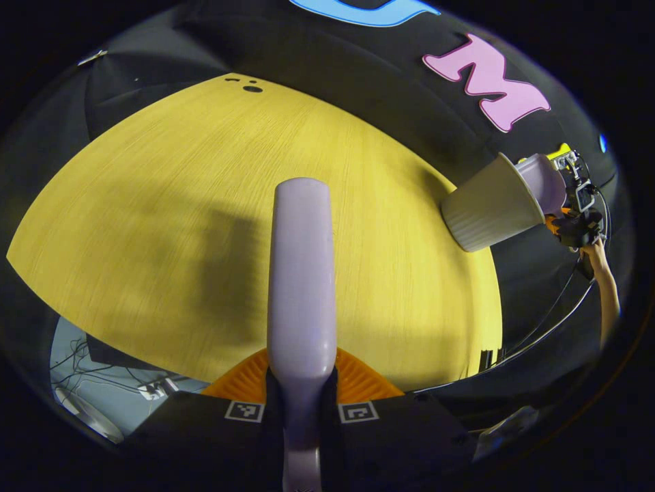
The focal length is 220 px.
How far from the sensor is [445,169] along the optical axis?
2.026 ft

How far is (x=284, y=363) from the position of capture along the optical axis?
0.297ft

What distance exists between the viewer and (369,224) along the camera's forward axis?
31.6cm

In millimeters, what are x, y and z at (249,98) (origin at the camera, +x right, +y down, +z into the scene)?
(-154, -364, 347)

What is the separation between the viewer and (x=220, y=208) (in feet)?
0.686

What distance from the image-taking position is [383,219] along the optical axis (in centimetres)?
34.0

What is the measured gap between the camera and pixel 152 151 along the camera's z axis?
190 mm

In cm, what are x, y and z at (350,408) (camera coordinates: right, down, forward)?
(1.2, 7.1, 6.3)

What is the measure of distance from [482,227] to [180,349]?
55.5cm

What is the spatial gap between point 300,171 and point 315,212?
7.87 inches

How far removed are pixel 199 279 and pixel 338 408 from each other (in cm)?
16.4

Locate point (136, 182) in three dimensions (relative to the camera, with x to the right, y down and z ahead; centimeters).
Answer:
(-21.2, -8.6, 16.6)

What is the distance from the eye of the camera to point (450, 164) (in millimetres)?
590

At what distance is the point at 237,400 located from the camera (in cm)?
6.1

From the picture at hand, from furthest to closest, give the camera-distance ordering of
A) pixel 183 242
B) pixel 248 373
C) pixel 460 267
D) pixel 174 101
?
pixel 460 267
pixel 174 101
pixel 183 242
pixel 248 373

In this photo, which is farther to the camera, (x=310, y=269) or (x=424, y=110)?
(x=424, y=110)

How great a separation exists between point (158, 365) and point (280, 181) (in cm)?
27.2

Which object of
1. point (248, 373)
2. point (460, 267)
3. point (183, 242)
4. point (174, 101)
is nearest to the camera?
point (248, 373)

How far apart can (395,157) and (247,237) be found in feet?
1.509

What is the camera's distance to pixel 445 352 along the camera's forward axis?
289 millimetres

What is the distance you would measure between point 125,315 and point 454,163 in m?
0.840

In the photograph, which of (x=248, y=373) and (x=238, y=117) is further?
(x=238, y=117)

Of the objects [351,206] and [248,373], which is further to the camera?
[351,206]
